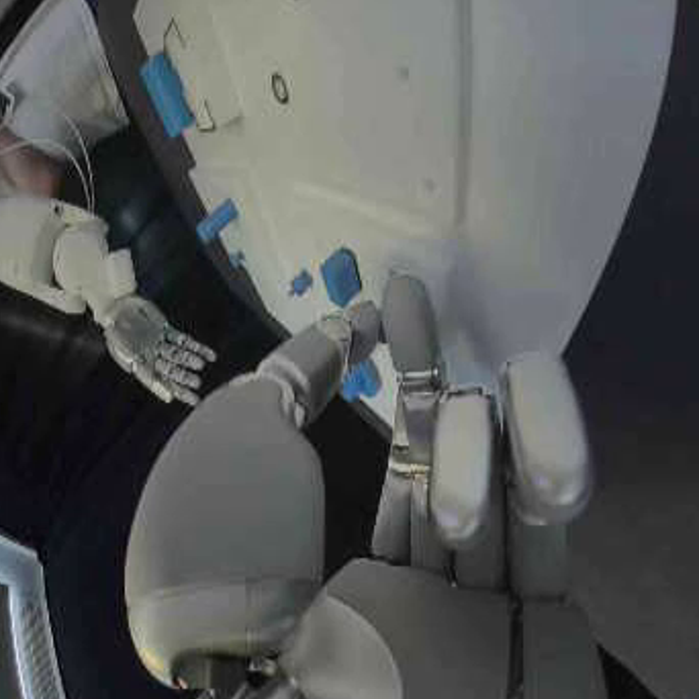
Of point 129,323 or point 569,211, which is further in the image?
point 129,323

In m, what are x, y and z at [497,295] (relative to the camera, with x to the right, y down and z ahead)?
(0.056, -0.018, 0.098)

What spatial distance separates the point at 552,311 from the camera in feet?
0.270

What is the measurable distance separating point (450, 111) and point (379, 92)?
0.026m

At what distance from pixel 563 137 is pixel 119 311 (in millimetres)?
455

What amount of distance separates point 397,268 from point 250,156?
0.422 feet

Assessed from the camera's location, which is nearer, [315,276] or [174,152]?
[315,276]

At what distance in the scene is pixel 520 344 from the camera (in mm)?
101

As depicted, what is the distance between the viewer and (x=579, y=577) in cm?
15.8

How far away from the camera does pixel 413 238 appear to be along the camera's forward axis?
0.112 metres

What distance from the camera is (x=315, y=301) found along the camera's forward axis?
24.8cm

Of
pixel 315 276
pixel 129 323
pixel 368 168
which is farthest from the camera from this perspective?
pixel 129 323

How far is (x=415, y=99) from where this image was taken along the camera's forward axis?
0.075 m

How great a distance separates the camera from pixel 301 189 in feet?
0.504

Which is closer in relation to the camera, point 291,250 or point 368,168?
point 368,168

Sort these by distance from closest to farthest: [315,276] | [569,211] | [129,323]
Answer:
[569,211] → [315,276] → [129,323]

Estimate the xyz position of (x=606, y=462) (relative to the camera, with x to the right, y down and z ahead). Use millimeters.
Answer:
(126, 40, 95)

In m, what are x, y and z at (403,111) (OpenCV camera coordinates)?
(0.017, -0.064, 0.080)

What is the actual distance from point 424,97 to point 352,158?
0.138ft

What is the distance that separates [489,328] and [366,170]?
73 millimetres

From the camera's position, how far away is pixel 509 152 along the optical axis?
6.7cm

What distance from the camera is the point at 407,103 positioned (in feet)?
0.254

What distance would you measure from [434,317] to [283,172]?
4.44 inches
